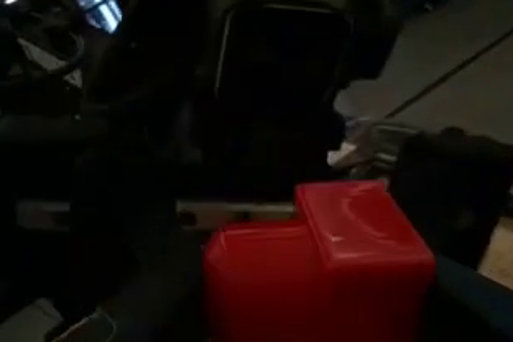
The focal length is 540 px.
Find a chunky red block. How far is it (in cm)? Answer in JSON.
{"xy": [316, 278], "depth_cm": 9.2}
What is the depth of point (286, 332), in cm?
9.3
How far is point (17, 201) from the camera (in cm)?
17.5
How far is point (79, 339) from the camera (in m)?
0.066
